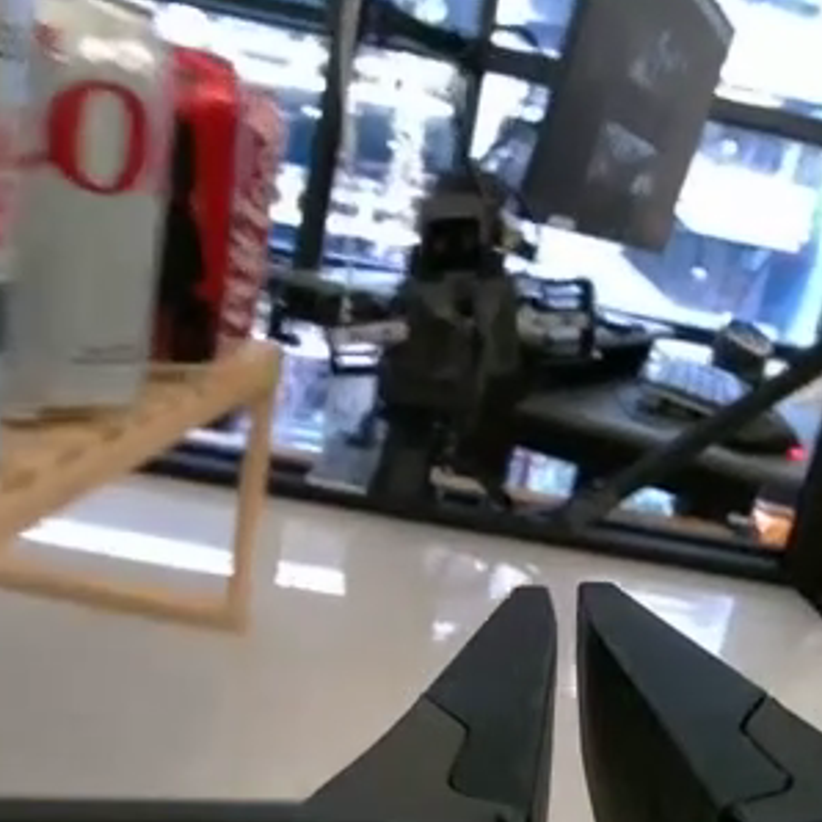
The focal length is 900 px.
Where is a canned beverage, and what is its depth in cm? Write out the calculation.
Location: (230, 139)
Edges: (212, 357), (232, 68)
Apparent size = √((232 - 212)² + (357 - 68)²) = 290 px
Actual size ≈ 10.9 cm
Distance = focal length · actual size / apparent size = 900 · 10.9 / 290 = 33.8 cm
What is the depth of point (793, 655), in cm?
65.0
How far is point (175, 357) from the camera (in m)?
0.342
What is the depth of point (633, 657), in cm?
8.2
